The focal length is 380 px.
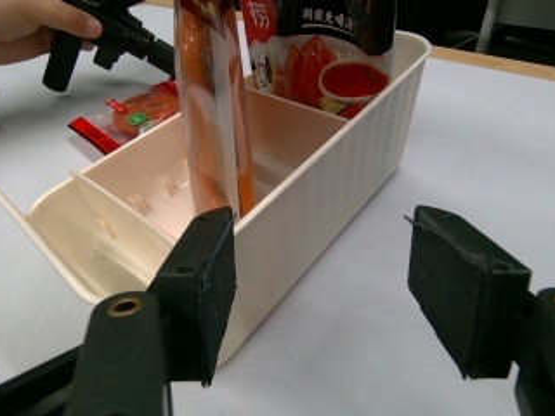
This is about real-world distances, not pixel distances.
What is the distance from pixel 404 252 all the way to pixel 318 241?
61mm

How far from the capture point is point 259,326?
0.206 m

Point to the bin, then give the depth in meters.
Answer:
(332, 182), 0.186 meters

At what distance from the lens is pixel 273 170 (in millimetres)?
290

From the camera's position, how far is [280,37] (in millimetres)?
248

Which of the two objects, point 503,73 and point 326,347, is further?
point 503,73

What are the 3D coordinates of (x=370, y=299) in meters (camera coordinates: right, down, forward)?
(0.052, 0.051, 0.211)

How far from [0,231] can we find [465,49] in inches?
78.91

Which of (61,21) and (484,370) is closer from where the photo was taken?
(484,370)

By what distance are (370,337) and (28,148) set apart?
0.349 meters

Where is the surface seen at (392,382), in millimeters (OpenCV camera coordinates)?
(56, 84, 179)

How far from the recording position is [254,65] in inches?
11.45

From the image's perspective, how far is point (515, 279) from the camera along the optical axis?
2.60 inches

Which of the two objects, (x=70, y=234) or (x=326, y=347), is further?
(x=70, y=234)

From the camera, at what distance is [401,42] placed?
0.789 feet

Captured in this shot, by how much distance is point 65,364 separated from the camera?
0.064 meters

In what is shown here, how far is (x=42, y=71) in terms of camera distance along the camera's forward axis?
483 millimetres

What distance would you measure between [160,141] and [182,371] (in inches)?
8.51
